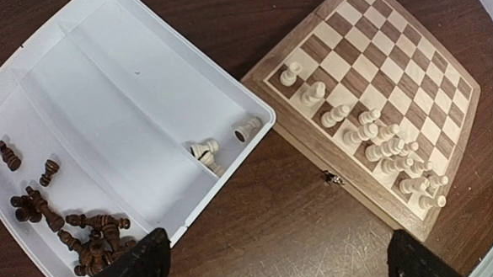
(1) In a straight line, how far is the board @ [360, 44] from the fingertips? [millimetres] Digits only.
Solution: 307
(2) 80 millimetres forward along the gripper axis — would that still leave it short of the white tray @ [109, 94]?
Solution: Yes
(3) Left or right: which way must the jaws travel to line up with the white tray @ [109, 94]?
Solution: left
